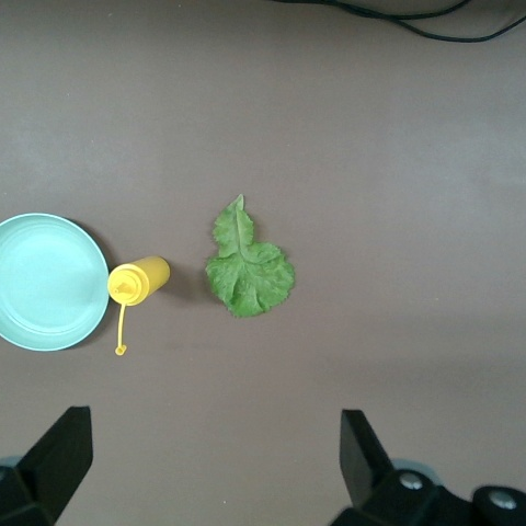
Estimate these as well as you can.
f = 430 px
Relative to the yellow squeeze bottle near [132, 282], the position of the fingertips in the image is lower.
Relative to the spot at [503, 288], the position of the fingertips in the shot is lower.
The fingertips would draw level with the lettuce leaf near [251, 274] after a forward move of 44 centimeters.
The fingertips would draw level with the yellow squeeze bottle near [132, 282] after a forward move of 31 centimeters.
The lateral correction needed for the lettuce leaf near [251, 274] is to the right.
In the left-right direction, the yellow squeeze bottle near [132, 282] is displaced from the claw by 11 centimeters to the left.
